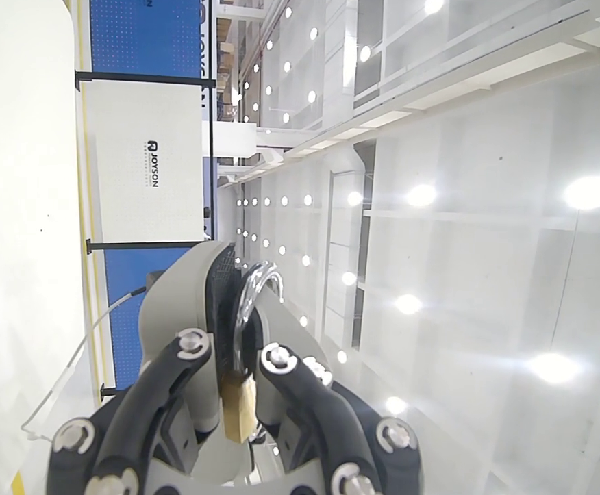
measured depth of the surface at x=326, y=287:
9.75 m
the surface at x=146, y=206 → the surface at x=596, y=227 length:
5.87 m
viewer distance to the surface at x=27, y=320:
0.32 m
